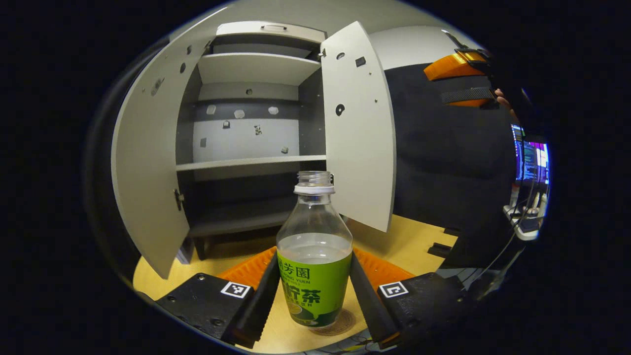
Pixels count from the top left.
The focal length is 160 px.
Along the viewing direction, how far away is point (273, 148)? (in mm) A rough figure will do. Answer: 659 mm.
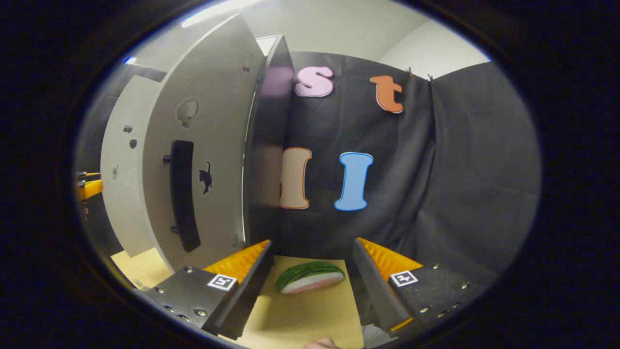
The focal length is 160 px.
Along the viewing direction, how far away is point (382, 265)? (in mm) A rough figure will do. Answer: 89 mm.
